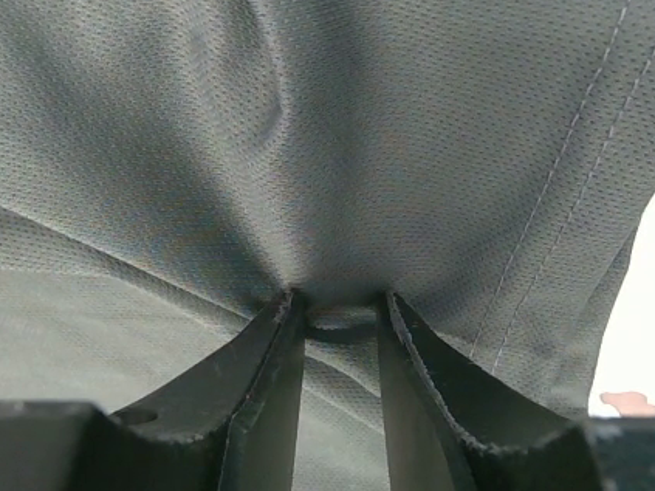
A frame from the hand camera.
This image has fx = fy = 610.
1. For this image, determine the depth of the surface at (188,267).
Roughly 6 inches from the viewpoint.
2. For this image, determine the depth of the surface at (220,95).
Roughly 4 inches from the viewpoint.
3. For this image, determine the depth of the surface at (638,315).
Roughly 6 inches from the viewpoint.
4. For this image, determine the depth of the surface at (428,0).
Roughly 4 inches from the viewpoint.
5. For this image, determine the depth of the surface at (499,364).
Roughly 6 inches from the viewpoint.
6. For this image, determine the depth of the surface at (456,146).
Roughly 4 inches from the viewpoint.
